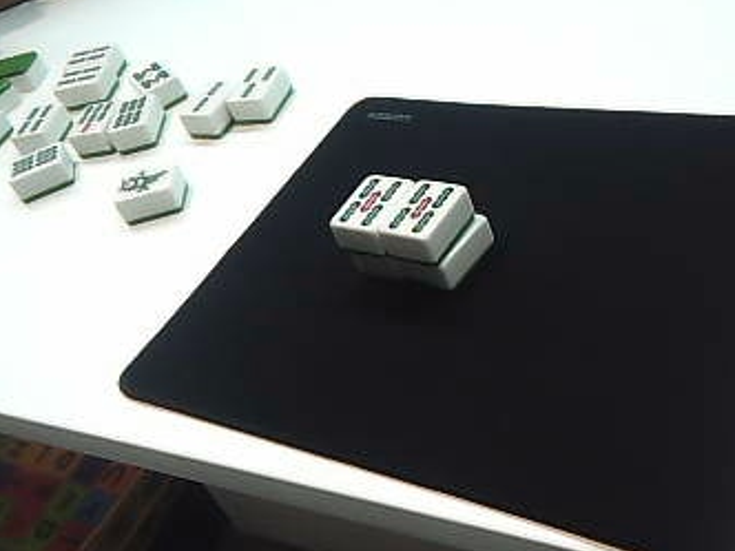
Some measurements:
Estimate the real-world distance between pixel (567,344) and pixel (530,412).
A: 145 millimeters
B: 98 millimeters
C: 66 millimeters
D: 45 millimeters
D
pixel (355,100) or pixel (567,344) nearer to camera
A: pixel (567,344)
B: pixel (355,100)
A
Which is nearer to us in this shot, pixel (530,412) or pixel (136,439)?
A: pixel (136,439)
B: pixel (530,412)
B
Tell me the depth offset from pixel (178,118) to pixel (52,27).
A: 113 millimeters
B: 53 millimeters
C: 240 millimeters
C
